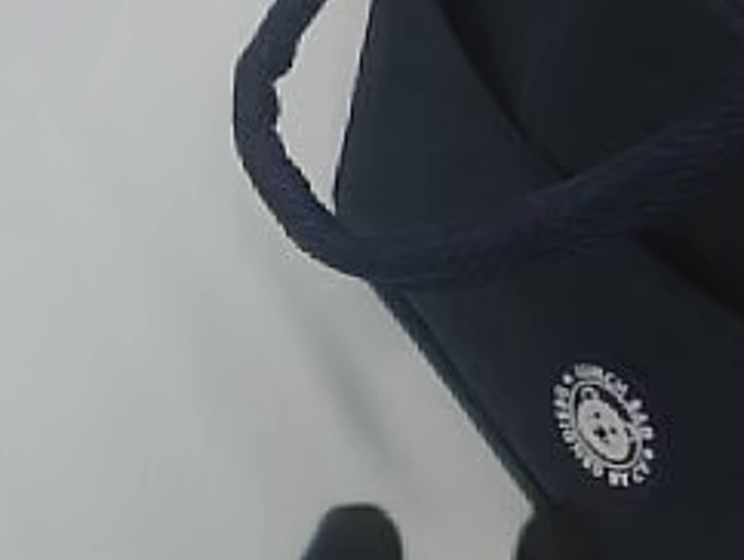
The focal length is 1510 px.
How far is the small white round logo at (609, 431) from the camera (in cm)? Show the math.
Actual size ≈ 3.1 cm
Opposite edges: (566, 371), (643, 479)
Size in the image = √((643 - 566)² + (479 - 371)²) = 133 px
Distance = focal length × actual size / size in the image = 1510 × 3.1 / 133 = 35.2 cm
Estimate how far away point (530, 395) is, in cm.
38.9
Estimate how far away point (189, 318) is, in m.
0.497
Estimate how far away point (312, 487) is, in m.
0.459
